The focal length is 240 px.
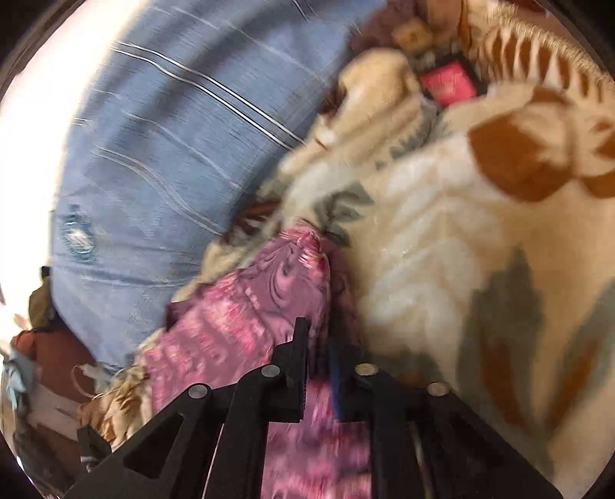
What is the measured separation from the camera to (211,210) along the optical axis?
0.29 m

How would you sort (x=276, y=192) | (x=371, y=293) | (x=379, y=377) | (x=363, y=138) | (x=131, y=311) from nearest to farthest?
(x=379, y=377) → (x=371, y=293) → (x=363, y=138) → (x=276, y=192) → (x=131, y=311)

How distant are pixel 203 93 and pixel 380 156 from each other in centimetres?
22.2

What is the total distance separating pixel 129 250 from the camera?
319 millimetres

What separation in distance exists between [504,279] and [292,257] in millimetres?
131

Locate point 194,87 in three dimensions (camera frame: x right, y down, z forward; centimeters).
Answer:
(-13.9, -21.3, 20.2)

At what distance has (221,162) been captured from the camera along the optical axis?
260 mm

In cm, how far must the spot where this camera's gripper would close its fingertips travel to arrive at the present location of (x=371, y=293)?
4.4

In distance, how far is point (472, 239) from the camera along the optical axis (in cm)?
10.5

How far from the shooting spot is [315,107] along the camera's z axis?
0.23 m

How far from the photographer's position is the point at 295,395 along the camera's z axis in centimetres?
7.2

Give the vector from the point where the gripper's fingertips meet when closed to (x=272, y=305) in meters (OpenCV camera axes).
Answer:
(-0.026, -0.007, 0.029)

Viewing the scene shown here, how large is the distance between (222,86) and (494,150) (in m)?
0.28

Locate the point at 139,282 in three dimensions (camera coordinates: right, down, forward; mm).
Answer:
(-316, 36, 354)

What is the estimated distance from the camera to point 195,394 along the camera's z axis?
0.06 m

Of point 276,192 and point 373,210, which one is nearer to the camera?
point 373,210

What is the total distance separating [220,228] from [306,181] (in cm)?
14.5

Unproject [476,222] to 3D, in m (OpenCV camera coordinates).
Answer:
(0.092, -0.022, 0.105)

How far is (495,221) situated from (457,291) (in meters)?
0.04

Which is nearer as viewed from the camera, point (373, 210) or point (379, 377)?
point (379, 377)

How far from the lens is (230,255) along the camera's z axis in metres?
0.29

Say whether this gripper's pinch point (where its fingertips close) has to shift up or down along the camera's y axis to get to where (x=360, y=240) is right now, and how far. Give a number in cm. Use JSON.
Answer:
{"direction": "up", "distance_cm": 5.2}

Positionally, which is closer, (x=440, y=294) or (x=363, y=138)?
(x=440, y=294)

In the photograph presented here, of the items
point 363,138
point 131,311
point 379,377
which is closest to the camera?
point 379,377

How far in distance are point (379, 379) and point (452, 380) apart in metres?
0.05

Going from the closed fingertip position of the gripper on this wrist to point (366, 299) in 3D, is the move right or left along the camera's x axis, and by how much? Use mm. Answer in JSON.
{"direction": "right", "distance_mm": 35}

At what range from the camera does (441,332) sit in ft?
0.34
